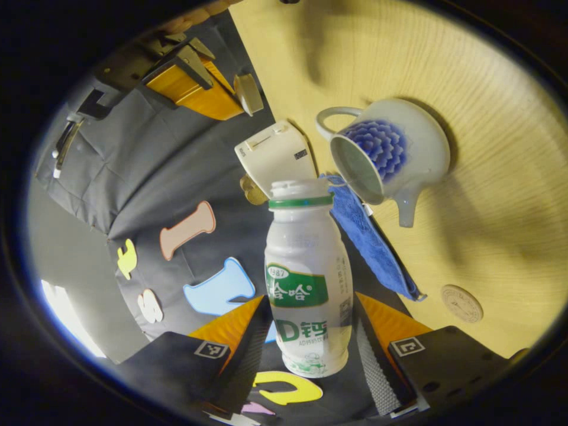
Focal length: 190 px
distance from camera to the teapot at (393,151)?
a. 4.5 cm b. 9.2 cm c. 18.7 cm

b. 9.2 cm

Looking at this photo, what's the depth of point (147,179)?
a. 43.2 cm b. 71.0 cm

b. 71.0 cm

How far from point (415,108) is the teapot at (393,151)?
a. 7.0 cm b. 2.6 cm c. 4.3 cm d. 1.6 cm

c. 4.3 cm

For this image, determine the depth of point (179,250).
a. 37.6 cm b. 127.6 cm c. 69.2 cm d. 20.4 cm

c. 69.2 cm

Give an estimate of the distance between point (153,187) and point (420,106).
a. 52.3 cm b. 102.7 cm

b. 102.7 cm

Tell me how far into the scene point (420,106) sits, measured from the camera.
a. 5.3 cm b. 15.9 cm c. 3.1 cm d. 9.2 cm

d. 9.2 cm

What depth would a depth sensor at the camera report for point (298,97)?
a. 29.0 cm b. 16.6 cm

a. 29.0 cm

